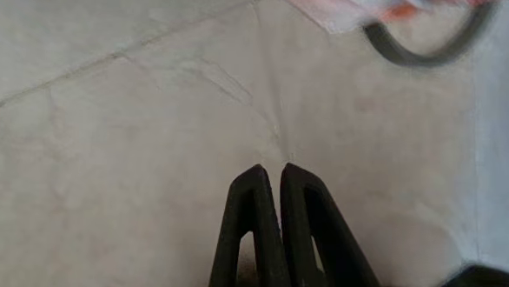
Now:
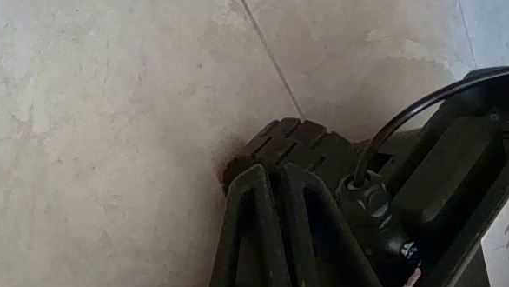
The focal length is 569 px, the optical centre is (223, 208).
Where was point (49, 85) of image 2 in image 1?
[92, 169]
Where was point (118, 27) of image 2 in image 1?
[168, 134]
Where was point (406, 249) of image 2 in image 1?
out of view
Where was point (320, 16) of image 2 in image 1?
[348, 165]
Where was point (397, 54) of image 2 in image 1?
[408, 213]
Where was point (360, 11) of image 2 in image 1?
[384, 168]
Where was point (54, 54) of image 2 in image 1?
[106, 144]
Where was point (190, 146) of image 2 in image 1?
[200, 251]
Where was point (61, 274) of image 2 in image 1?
out of view
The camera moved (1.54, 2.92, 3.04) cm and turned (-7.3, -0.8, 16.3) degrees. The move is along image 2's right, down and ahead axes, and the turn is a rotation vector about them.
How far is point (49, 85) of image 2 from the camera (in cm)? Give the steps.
In image 1: (92, 169)
Lens distortion: small
Corrected for the turn = (92, 169) rotated by (7.3, 0.8, -16.3) degrees = (83, 134)
Shift in y = 134 - 85 = 49 px
Pixels from centre = 134 - 208 = -74 px
Depth = (focal length * move down - pixels from centre * move ahead) / shift = (569 * 2.92 - (-74) * 3.04) / 49 = (1661.48 - (-224.96)) / 49 = 1886.44 / 49 = 38.5 cm
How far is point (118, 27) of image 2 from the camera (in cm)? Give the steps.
In image 1: (168, 134)
Lens distortion: small
Corrected for the turn = (168, 134) rotated by (7.3, 0.8, -16.3) degrees = (145, 78)
Shift in y = 78 - 27 = 51 px
Pixels from centre = 78 - 208 = -130 px
Depth = (focal length * move down - pixels from centre * move ahead) / shift = (569 * 2.92 - (-130) * 3.04) / 51 = (1661.48 - (-395.2)) / 51 = 2056.68 / 51 = 40.3 cm
